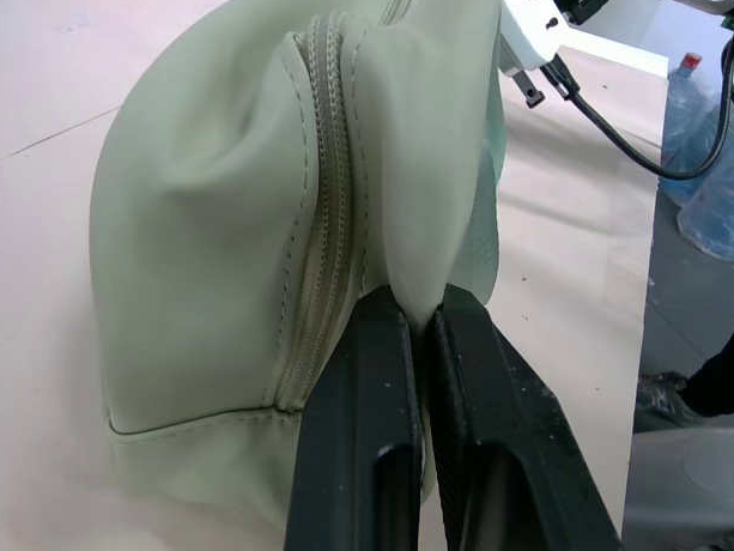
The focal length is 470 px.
From the look of it, the spot at (559, 155) is 38.4 centimetres from the camera.
From the camera's viewpoint, the farther of the spot at (613, 306) and the pouch fabric @ (224, 225) is the spot at (613, 306).
From the look of it, the spot at (110, 146) is 9.6 centimetres from the camera.
The distance from the camera to the spot at (643, 255) is 31.5 centimetres.
Of the spot at (444, 98) and the spot at (249, 6), the more distant from the viewpoint is the spot at (249, 6).
The distance from the camera to the spot at (256, 328) is 9.8 centimetres.
Between the spot at (643, 255) and the pouch fabric @ (224, 225), the distance is 31.1 centimetres.
From the spot at (249, 6) to the spot at (110, 146) it is 4.5 centimetres.
